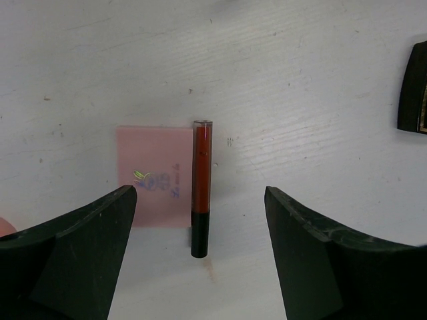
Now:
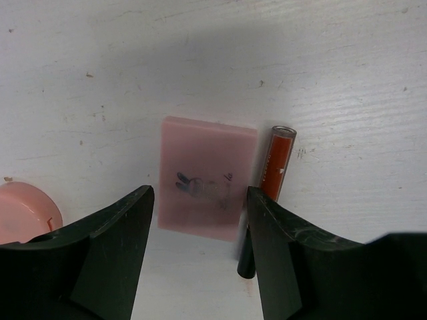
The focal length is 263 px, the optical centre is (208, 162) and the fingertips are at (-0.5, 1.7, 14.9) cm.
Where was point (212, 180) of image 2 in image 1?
[163, 172]
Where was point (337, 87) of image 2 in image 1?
[245, 88]
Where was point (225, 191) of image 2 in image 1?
[175, 180]
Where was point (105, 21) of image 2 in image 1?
[59, 53]
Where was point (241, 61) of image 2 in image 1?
[172, 76]
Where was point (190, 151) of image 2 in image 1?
[141, 150]
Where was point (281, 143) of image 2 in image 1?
[202, 132]
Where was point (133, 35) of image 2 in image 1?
[84, 63]
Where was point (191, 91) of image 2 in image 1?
[136, 102]
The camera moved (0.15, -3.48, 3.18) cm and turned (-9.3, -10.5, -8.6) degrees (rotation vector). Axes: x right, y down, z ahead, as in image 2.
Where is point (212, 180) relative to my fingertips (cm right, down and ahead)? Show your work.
In image 1: (163, 172)
Lens distortion: small
Without the rotation = (163, 172) rotated by (9.3, 10.5, 8.6) degrees = (214, 126)
Disparity in y = 126 - 180 = -54 px
Pixels from centre = 126 - 162 = -36 px
Depth = (focal length × move down - pixels from centre × move ahead) / disparity = (263 × (-3.48) - (-36) × 3.18) / (-54) = (-915.24 - (-114.48)) / (-54) = -800.76 / (-54) = 14.8 cm
Right of the camera = (x - centre x) × depth / focal length = (212 - 208) × 14.8 / 263 = 0.2 cm
Down from the camera = (y - centre y) × depth / focal length = (180 - 162) × 14.8 / 263 = 1.0 cm
From the fingertips = (right, down, depth) - fingertips = (0.2, 1.0, 14.8) - (-0.5, 1.7, 14.9) = (0.7, -0.7, -0.1) cm
Between the fingers? yes
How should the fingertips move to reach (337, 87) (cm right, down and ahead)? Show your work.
In image 1: (245, 88)
Lens distortion: small
Without the rotation = (245, 88) rotated by (9.3, 10.5, 8.6) degrees = (316, 45)
Disparity in y = 45 - 87 = -42 px
Pixels from centre = 45 - 162 = -117 px
Depth = (focal length × move down - pixels from centre × move ahead) / disparity = (263 × (-3.48) - (-117) × 3.18) / (-42) = (-915.24 - (-372.06)) / (-42) = -543.18 / (-42) = 12.9 cm
Right of the camera = (x - centre x) × depth / focal length = (337 - 208) × 12.9 / 263 = 6.3 cm
Down from the camera = (y - centre y) × depth / focal length = (87 - 162) × 12.9 / 263 = -3.7 cm
From the fingertips = (right, down, depth) - fingertips = (6.3, -3.7, 12.9) - (-0.5, 1.7, 14.9) = (6.8, -5.4, -2.0) cm
Between the fingers? no
